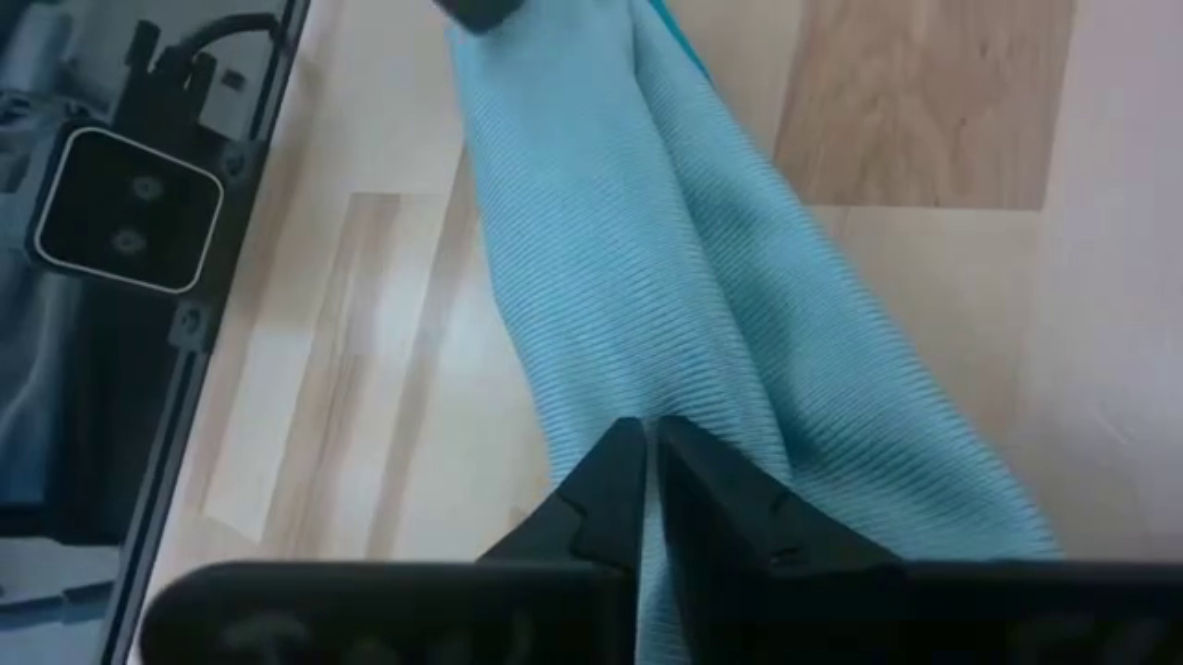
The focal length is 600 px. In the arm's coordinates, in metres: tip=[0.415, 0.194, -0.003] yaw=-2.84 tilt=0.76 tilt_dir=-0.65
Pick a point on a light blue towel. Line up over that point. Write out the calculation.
Light blue towel: pixel (692, 311)
Where the gripper would land: (650, 437)
Gap right in the picture ≈ 0.011 m
Gap up in the picture ≈ 0.022 m
Picture right, in the arm's axes = (cos(yaw), sin(yaw)) = (cos(-2.84), sin(-2.84)) = (-0.955, -0.297)
Picture up, in the arm's axes = (-sin(yaw), cos(yaw)) = (0.297, -0.955)
Move = gap right × picture right + gap up × picture up = 0.011 × (-0.955, -0.297) + 0.022 × (0.297, -0.955) = (-0.004, -0.024) m
New position = tip + move = (0.415, 0.194) + (-0.004, -0.024) = (0.411, 0.170) m
Distance to move = √((-0.004)² + (-0.024)²) = 0.024 m
Lined up already (within 0.02 m)? 0.024 ≥ 0.02, so no
